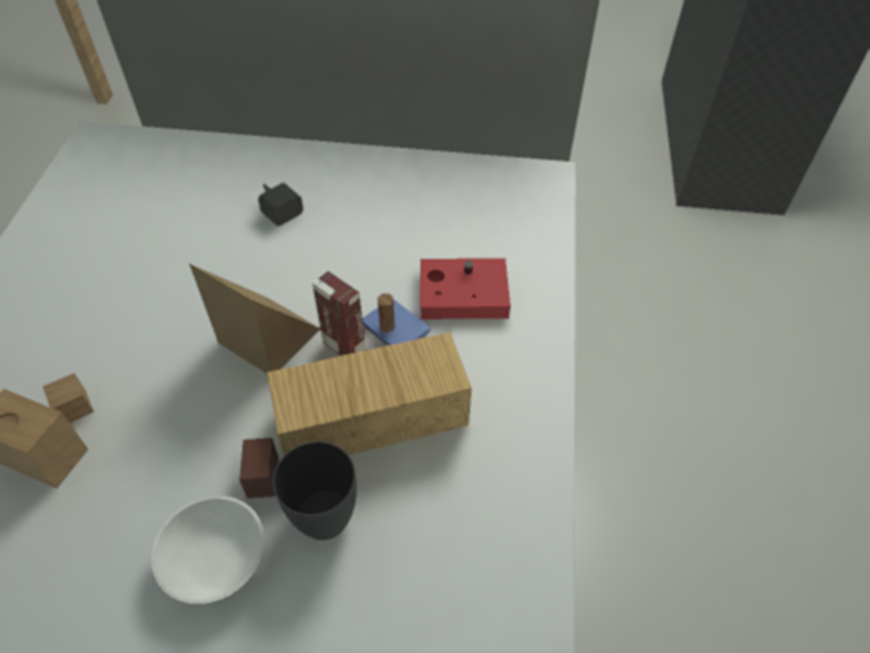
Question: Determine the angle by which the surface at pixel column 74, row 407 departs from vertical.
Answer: approx. 1 deg

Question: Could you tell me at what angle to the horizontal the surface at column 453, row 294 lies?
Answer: approx. 0 deg

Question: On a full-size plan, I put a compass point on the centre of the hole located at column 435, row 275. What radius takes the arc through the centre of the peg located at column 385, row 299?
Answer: approx. 9 centimeters

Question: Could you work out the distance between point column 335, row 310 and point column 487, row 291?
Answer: approx. 20 centimeters

